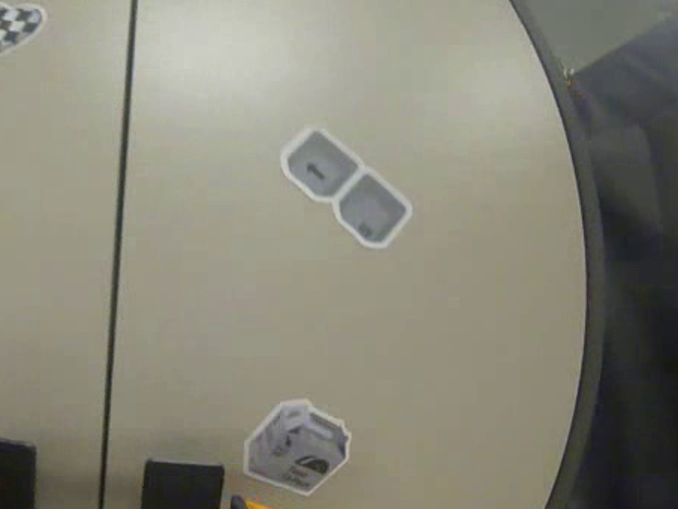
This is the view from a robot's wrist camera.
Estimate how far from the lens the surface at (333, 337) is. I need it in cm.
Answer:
21.3 cm
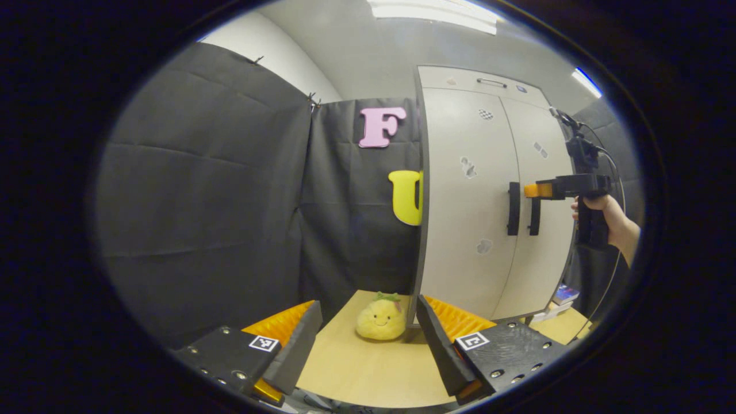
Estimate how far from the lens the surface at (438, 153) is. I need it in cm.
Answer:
41.7 cm
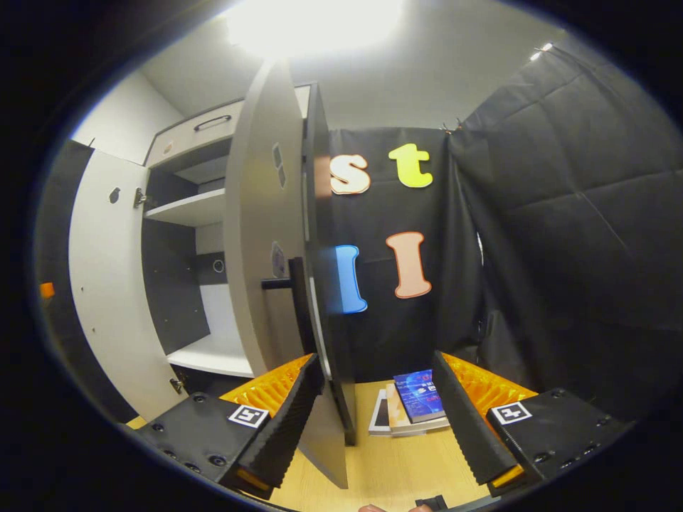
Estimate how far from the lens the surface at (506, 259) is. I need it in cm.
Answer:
68.4 cm
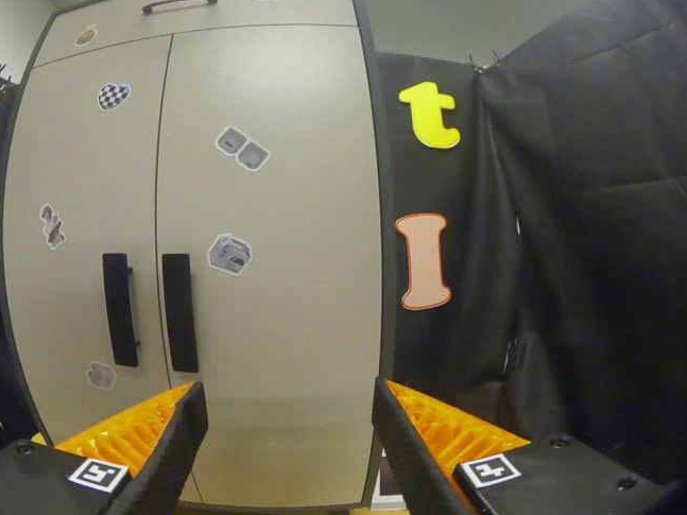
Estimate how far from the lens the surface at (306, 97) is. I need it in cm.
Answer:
36.0 cm
